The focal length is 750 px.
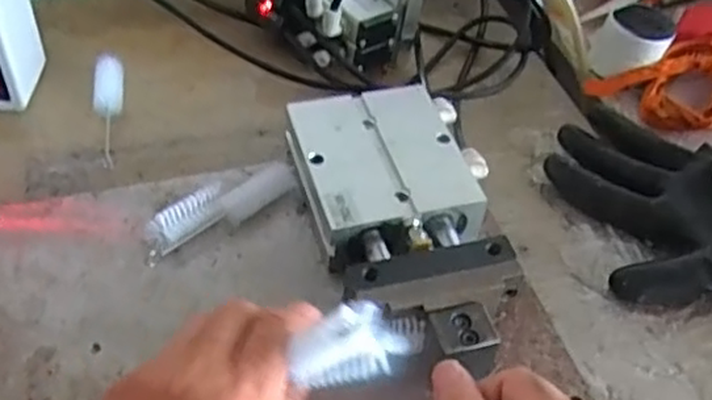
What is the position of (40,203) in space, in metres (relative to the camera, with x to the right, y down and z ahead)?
(-0.197, 0.002, 0.466)

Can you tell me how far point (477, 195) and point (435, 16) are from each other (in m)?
0.276

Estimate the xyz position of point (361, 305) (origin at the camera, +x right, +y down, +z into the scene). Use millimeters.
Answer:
(2, 45, 315)

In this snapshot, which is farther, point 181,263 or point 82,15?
point 82,15

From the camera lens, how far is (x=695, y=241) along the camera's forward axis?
1.502 feet

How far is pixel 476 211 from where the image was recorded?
44.4cm

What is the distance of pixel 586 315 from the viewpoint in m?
0.448

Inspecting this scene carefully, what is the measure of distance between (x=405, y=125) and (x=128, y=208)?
0.599 feet

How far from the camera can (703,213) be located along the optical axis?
0.480m

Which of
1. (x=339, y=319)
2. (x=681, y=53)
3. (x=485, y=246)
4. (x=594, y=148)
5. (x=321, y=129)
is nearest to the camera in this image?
(x=339, y=319)

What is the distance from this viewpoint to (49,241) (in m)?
0.444

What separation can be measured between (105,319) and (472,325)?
20.1cm

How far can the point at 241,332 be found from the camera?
0.331 meters

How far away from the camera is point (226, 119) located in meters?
0.545

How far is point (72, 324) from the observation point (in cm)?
40.9

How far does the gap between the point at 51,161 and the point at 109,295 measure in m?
0.135

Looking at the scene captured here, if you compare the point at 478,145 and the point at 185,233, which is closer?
the point at 185,233

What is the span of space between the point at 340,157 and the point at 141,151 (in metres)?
0.152

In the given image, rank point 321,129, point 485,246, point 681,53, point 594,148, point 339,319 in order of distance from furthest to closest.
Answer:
1. point 681,53
2. point 594,148
3. point 321,129
4. point 485,246
5. point 339,319

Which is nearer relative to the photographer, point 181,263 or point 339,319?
point 339,319

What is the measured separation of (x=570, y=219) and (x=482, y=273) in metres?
0.134

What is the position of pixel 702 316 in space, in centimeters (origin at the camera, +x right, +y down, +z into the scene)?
(20.8, 7.0, 44.8)

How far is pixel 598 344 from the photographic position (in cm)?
43.6
